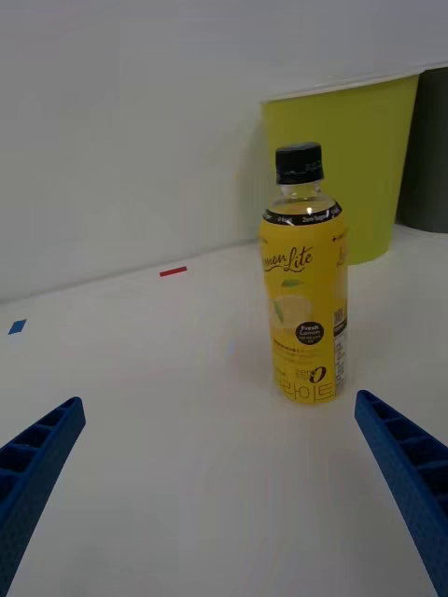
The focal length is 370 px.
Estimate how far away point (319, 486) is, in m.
0.248
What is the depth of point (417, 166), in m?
0.543
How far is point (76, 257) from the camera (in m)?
0.614
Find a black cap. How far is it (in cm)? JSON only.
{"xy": [302, 162], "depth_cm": 23.1}
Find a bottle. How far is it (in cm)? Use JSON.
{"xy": [303, 241], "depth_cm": 24.1}
